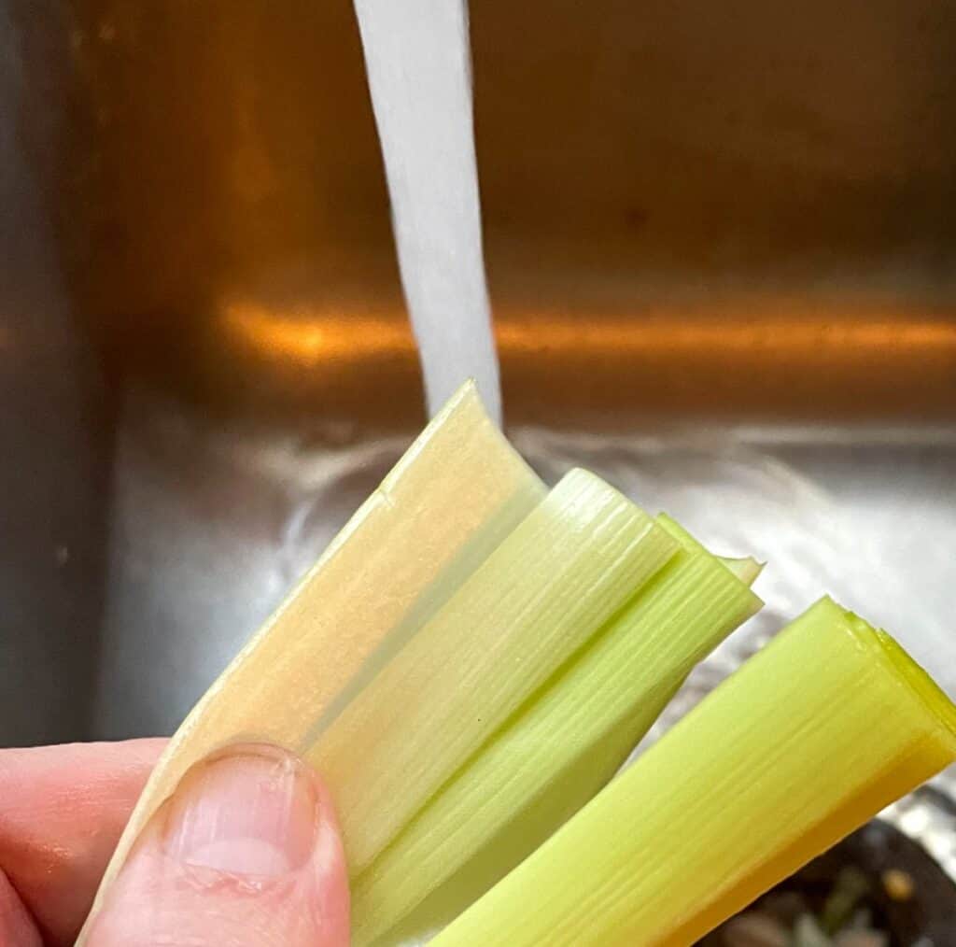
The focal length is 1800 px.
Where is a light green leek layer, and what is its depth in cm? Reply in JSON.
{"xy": [484, 655], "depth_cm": 20.0}
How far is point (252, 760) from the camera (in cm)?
19.8
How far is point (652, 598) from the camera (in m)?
0.198
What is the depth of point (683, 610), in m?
0.197
